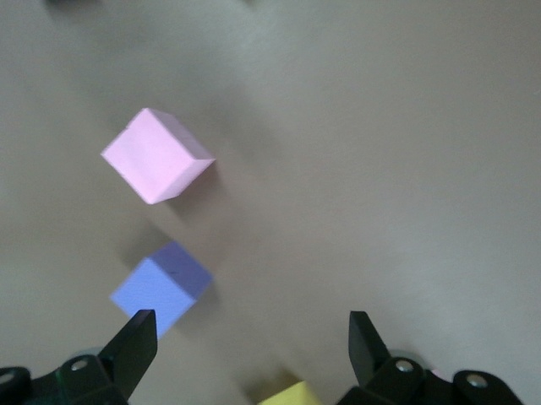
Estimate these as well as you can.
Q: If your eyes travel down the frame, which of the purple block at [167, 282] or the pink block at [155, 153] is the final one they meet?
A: the purple block
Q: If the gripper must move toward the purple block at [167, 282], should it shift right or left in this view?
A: left
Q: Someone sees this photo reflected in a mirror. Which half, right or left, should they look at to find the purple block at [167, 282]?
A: right
